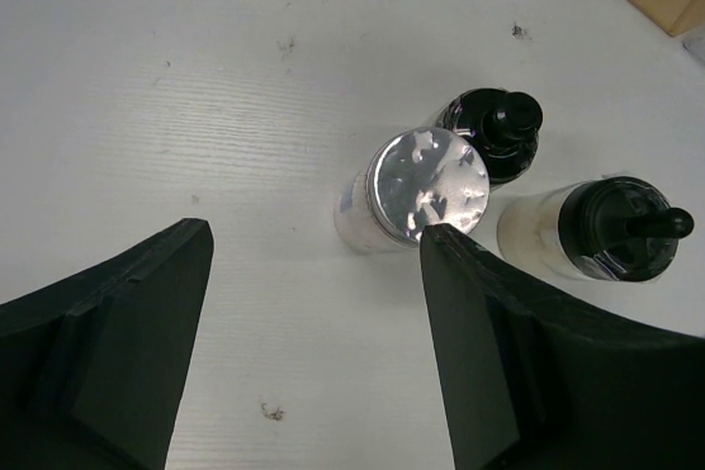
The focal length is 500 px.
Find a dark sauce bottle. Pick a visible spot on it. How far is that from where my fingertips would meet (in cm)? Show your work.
Where the fingertips would meet: pixel (314, 231), depth ≈ 14.9 cm
Dark sauce bottle: pixel (498, 122), depth ≈ 25.2 cm
Forward = object depth - fingertip depth = 25.2 - 14.9 = 10.3 cm
Right of the fingertips ≈ 9.0 cm
Down from the fingertips ≈ -4.4 cm
Distance = √(forward² + right² + down²) = √(10.3² + 9.0² + (-4.4)²) = 14.4 cm
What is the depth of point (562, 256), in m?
0.30
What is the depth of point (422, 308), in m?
0.37
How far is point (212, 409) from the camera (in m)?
0.34
